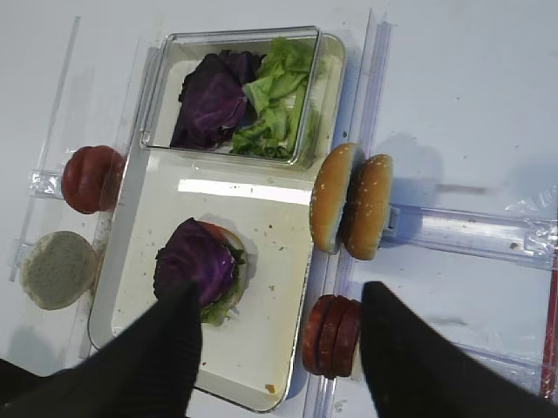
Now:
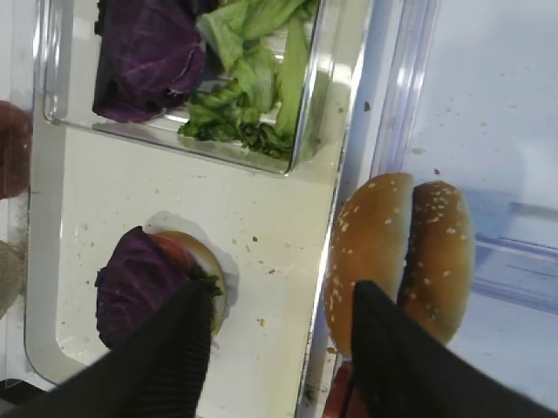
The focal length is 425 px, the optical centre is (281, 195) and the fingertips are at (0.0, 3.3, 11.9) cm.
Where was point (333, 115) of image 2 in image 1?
[323, 140]
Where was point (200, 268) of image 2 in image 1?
[231, 244]
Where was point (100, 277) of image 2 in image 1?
[160, 252]
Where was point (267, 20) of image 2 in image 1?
[284, 87]
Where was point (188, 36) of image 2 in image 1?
[236, 94]
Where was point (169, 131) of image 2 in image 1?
[218, 153]
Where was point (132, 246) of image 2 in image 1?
[187, 228]
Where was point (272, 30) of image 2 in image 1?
[287, 94]
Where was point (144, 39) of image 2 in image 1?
[209, 100]
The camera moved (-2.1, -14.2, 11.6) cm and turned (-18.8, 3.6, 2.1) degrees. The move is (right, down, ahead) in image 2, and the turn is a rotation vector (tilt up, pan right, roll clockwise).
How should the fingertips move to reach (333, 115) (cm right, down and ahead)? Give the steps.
Match in image 1: (323, 140)
Lens distortion: small
Without the rotation = (323, 140) rotated by (18.8, -3.6, -2.1) degrees = (294, -15)
Shift in y = -15 - 115 = -130 px
Pixels from centre = -15 - 195 = -210 px
Depth = (focal length * move down - pixels from centre * move ahead) / shift = (425 * (-14.2) - (-210) * 11.6) / (-130) = (-6035 - (-2436)) / (-130) = -3599 / (-130) = 27.7 cm
Right of the camera = (x - centre x) * depth / focal length = (333 - 281) * 27.7 / 425 = 3.4 cm
Down from the camera = (y - centre y) * depth / focal length = (115 - 195) * 27.7 / 425 = -5.2 cm
From the fingertips = (right, down, depth) - fingertips = (3.4, -5.2, 27.7) - (0.0, 3.3, 11.9) = (3.4, -8.5, 15.8) cm
Is that point where the fingertips would close? no
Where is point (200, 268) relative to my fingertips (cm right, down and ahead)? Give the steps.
Match in image 1: (231, 244)
Lens distortion: small
Without the rotation = (231, 244) rotated by (18.8, -3.6, -2.1) degrees = (202, 105)
Shift in y = 105 - 268 = -163 px
Pixels from centre = 105 - 195 = -90 px
Depth = (focal length * move down - pixels from centre * move ahead) / shift = (425 * (-14.2) - (-90) * 11.6) / (-163) = (-6035 - (-1044)) / (-163) = -4991 / (-163) = 30.6 cm
Right of the camera = (x - centre x) * depth / focal length = (200 - 281) * 30.6 / 425 = -5.8 cm
Down from the camera = (y - centre y) * depth / focal length = (268 - 195) * 30.6 / 425 = 5.3 cm
From the fingertips = (right, down, depth) - fingertips = (-5.8, 5.3, 30.6) - (0.0, 3.3, 11.9) = (-5.8, 2.0, 18.7) cm
Is that point where the fingertips would close? no
